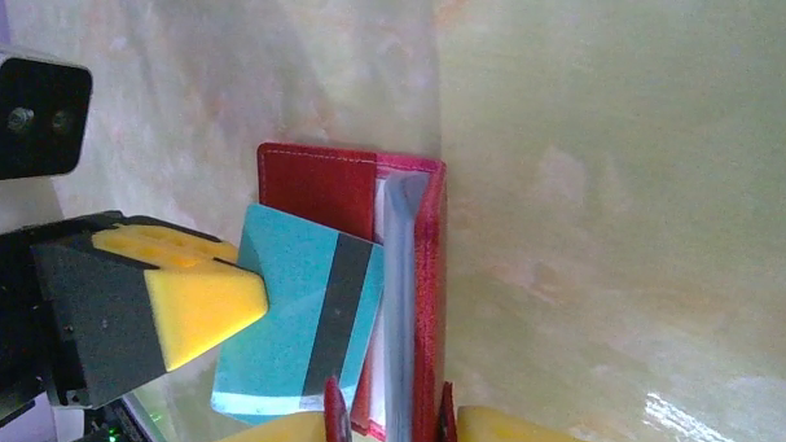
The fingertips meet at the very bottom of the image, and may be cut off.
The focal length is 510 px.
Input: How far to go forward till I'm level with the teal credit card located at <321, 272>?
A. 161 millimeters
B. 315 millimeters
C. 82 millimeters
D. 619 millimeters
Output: C.
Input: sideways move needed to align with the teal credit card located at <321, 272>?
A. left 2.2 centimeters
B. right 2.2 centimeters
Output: A.
